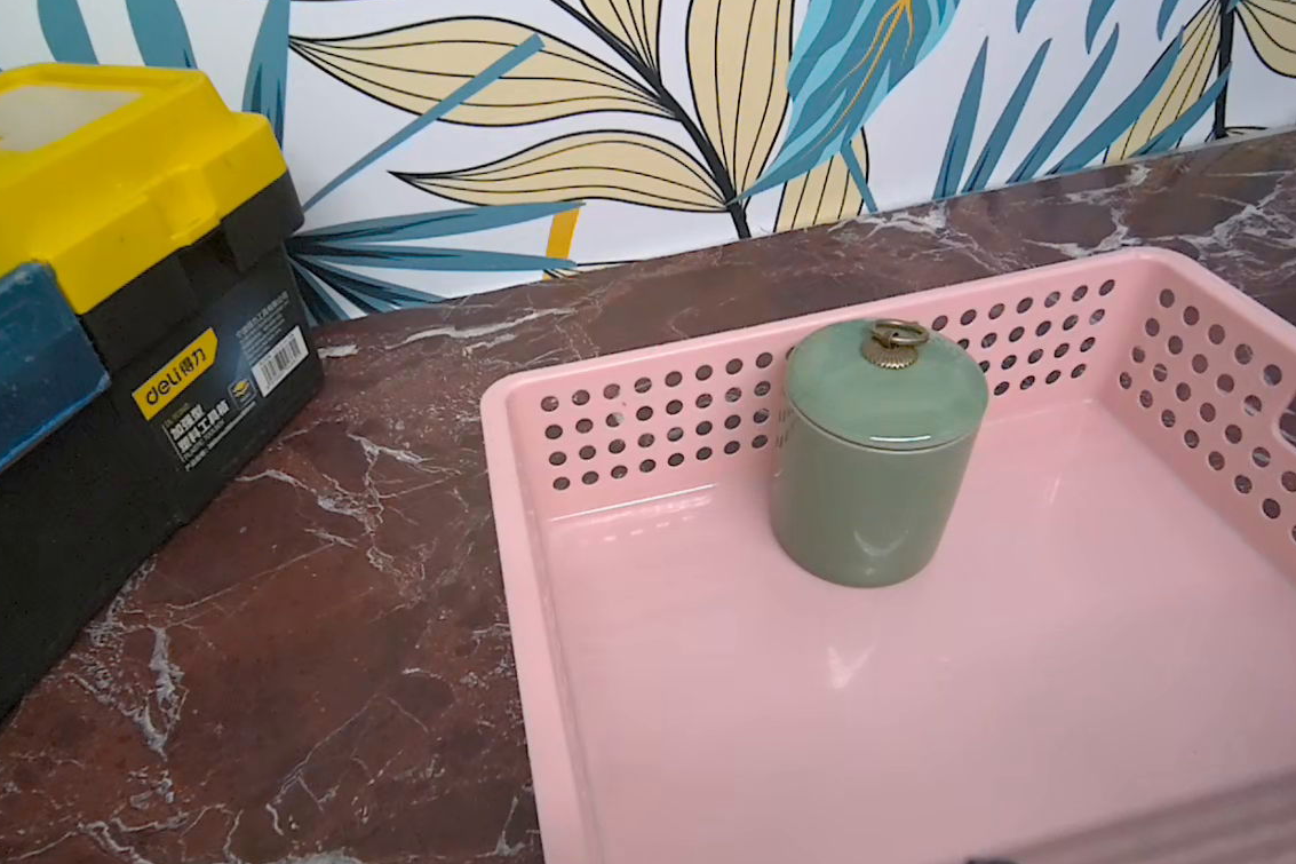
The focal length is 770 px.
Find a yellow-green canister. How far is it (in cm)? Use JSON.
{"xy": [881, 412], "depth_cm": 29.8}
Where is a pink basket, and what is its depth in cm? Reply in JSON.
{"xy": [1270, 674], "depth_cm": 30.3}
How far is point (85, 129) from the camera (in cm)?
33.7
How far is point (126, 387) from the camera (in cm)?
36.1
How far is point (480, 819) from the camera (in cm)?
29.3
